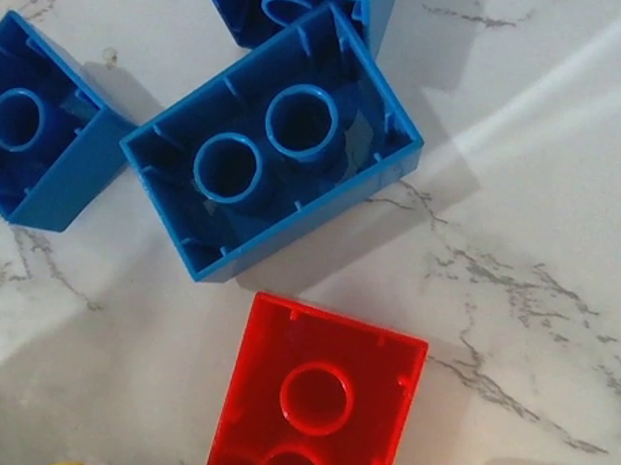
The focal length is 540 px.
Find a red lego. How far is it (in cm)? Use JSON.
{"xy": [326, 382], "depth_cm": 9.8}
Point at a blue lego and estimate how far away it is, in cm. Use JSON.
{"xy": [301, 129], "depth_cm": 10.6}
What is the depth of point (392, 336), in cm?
9.4
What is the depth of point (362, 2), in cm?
8.6
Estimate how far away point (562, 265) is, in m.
0.106
